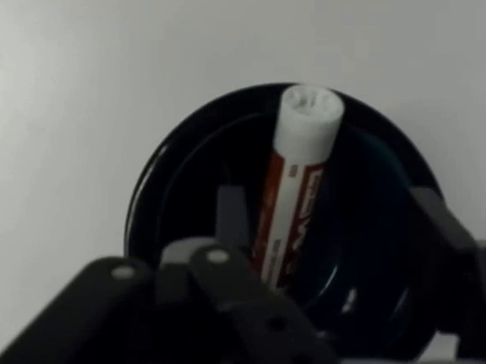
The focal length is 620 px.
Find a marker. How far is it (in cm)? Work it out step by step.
Pixel: (290, 197)
Opposite edges: (266, 181), (317, 191)
Size in the image = √((317 - 266)² + (191 - 181)²) = 52 px
True size ≈ 1.6 cm
Depth = focal length × true size / size in the image = 620 × 1.6 / 52 = 19.1 cm
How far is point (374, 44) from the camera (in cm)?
29.1
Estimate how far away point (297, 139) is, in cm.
18.3
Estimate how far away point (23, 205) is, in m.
0.274
